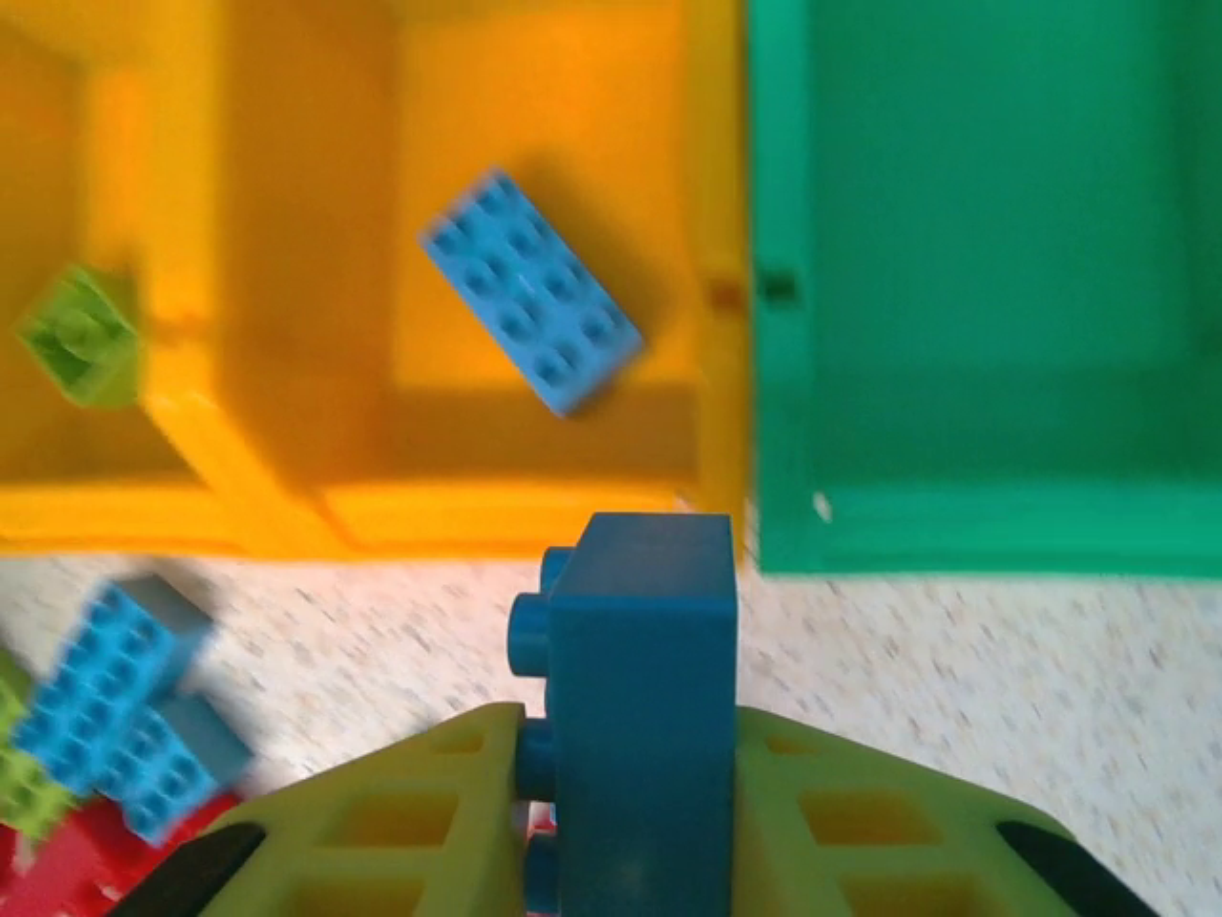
Tapping the blue lego seen at (499, 253) on its left side as the camera sees it: will that move the blue lego seen at (499, 253) away from the blue brick seen at (142, 635)?
yes
From the camera's view, which of right or left makes the statement 'the blue lego seen at (499, 253) lies to the ___ of the blue brick seen at (142, 635)' true?
right
To set a sponge in the same half of the image as the small square lime green brick seen at (79, 329), should the robot put it in the left or right half?
left
